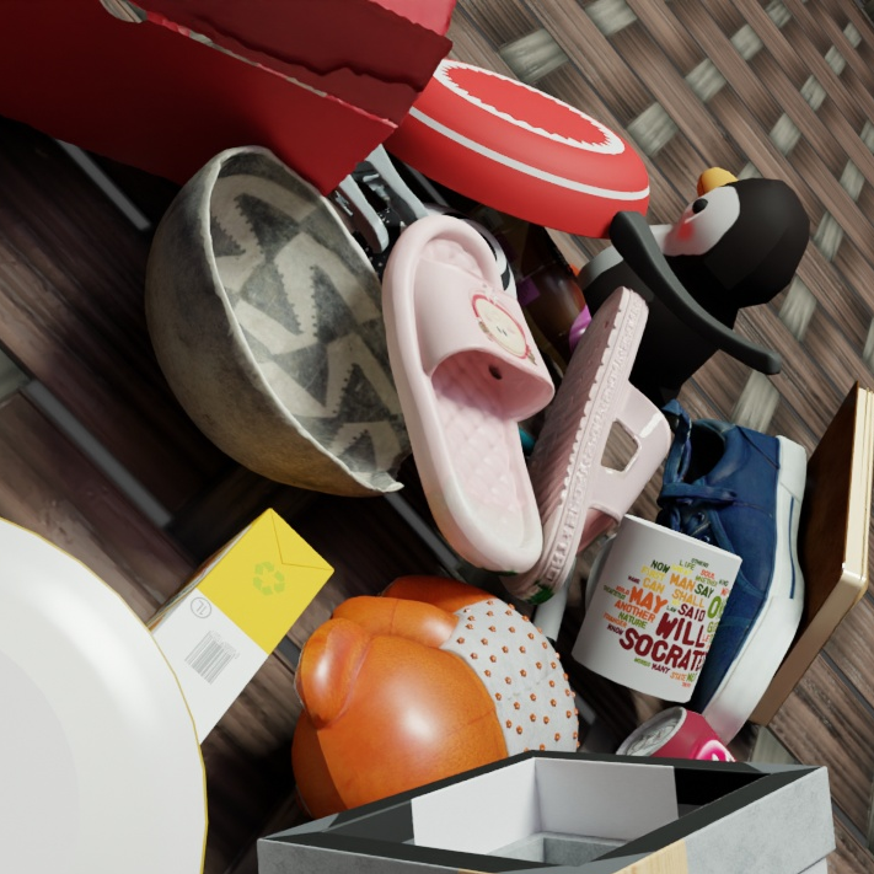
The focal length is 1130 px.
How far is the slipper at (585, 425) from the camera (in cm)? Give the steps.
Edges: (648, 306), (507, 589)
Real size across the view ≈ 19.6 cm
Size in pixels = √((648 − 507)² + (589 − 306)²) = 316 px
Depth = focal length × real size ÷ size in pixels = 1130 × 19.6 ÷ 316 = 70.1 cm
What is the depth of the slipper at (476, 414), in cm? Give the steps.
Edges: (428, 214), (524, 573)
Real size across the view ≈ 20.2 cm
Size in pixels = √((524 − 428)² + (573 − 214)²) = 372 px
Depth = focal length × real size ÷ size in pixels = 1130 × 20.2 ÷ 372 = 61.4 cm
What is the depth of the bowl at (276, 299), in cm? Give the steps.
Edges: (249, 146), (311, 491)
Real size across the view ≈ 17.3 cm
Size in pixels = √((311 − 249)² + (491 − 146)²) = 351 px
Depth = focal length × real size ÷ size in pixels = 1130 × 17.3 ÷ 351 = 55.7 cm
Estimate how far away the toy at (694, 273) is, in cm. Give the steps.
Edges: (781, 181), (658, 405)
Real size across the view ≈ 19.7 cm
Size in pixels = √((781 − 658)² + (405 − 181)²) = 256 px
Depth = focal length × real size ÷ size in pixels = 1130 × 19.7 ÷ 256 = 87.0 cm
